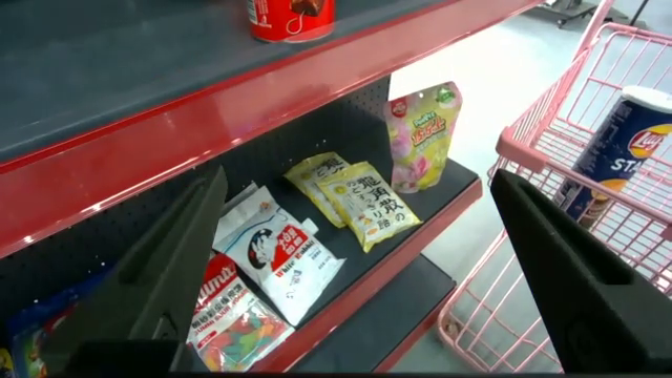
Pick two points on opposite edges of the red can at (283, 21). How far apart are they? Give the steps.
True size ≈ 6.0 cm
Edge pixels: (250, 21), (333, 21)
Size in the image = 333 − 250 = 83 px
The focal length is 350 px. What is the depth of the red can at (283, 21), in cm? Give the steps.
Depth = focal length × true size / size in the image = 350 × 6.0 / 83 = 25.3 cm
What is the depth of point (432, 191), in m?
0.717
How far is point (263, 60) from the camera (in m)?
0.231
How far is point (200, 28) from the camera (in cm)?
28.2
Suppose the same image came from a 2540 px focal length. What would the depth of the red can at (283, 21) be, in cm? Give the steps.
Depth = focal length × true size / size in the image = 2540 × 6.0 / 83 = 183.6 cm
